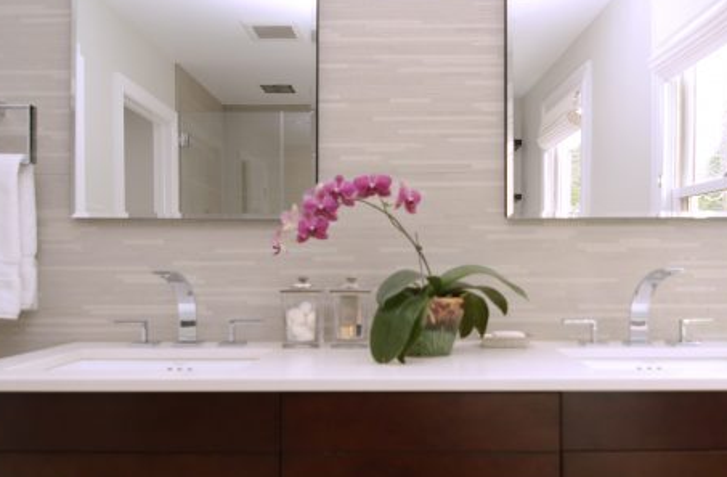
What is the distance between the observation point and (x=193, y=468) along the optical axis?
115cm

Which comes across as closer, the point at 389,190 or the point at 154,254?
the point at 389,190

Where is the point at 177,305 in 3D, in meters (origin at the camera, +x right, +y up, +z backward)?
(-0.51, -0.19, -1.68)

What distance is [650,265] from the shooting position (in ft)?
5.19

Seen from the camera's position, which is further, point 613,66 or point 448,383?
point 613,66

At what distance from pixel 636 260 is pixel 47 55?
5.71 feet

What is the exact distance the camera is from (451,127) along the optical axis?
5.40 feet

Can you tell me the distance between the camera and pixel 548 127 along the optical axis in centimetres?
160

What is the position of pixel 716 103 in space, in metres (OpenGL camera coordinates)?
(0.98, 0.37, -1.56)

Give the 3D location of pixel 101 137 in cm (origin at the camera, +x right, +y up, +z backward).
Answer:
(-72, 28, -172)

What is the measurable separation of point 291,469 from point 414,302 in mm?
434

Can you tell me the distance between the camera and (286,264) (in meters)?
1.68

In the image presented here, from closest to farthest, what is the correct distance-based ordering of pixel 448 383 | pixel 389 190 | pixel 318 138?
1. pixel 448 383
2. pixel 389 190
3. pixel 318 138

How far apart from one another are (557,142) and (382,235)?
55cm

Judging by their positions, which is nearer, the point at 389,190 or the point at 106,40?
the point at 389,190

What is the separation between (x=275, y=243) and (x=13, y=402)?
2.08 ft

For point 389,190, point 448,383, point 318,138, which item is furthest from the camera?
point 318,138

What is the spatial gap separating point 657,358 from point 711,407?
0.40m

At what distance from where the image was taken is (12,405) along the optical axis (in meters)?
1.19

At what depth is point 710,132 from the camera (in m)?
1.57

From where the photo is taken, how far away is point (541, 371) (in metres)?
1.15

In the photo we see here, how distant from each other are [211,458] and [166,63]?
1.10m

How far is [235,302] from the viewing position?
5.53 ft
